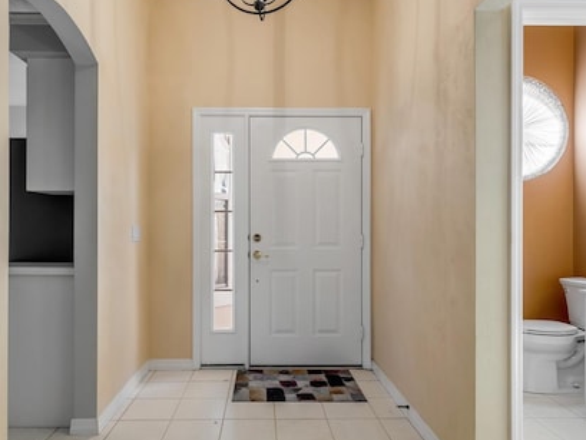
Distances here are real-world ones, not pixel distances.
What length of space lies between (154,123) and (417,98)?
2170 millimetres

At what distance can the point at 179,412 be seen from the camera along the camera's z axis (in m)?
2.98

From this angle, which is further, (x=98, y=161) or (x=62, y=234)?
(x=62, y=234)

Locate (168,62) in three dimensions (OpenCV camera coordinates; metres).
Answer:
(-1.04, -1.30, 3.92)

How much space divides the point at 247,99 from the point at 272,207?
920 mm

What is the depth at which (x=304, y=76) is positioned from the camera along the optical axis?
3.99 metres

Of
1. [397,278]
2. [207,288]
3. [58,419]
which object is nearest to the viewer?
[58,419]

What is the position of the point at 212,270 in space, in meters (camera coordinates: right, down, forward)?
(-0.68, 0.42, 3.95)

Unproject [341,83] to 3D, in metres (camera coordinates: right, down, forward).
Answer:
(0.40, -1.14, 4.02)

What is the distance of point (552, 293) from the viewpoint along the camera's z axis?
3.90 meters

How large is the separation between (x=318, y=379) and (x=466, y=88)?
2428mm

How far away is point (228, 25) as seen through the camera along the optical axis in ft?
12.9

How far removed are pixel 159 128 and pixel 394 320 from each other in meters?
2.40

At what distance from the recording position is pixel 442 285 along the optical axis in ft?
7.94

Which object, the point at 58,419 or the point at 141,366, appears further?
the point at 141,366

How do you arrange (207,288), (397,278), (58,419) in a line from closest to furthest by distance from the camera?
(58,419), (397,278), (207,288)

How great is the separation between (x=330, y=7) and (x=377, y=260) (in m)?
2.13

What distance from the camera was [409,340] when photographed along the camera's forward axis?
2.99 m

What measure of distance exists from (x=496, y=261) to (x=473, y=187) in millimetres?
328

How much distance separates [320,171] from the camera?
4.02 metres

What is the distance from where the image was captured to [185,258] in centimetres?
391

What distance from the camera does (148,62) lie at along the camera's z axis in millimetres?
3842

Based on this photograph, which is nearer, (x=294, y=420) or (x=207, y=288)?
(x=294, y=420)
